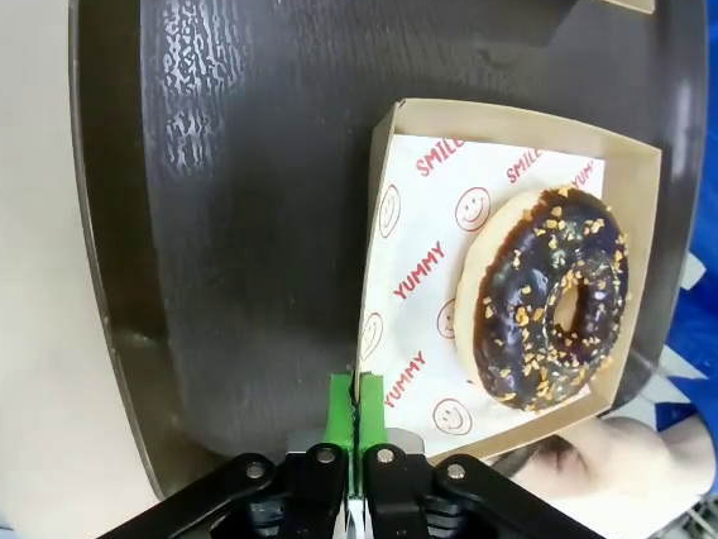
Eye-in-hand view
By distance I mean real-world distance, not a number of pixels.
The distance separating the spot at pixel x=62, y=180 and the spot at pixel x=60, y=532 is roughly 43.1 centimeters.
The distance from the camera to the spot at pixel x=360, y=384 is 13.5 centimeters.
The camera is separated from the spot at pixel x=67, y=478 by 39.0 centimeters.
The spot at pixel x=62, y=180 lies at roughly 30.1 centimeters from the camera.
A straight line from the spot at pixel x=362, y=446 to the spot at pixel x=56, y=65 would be 34.2 centimeters long.
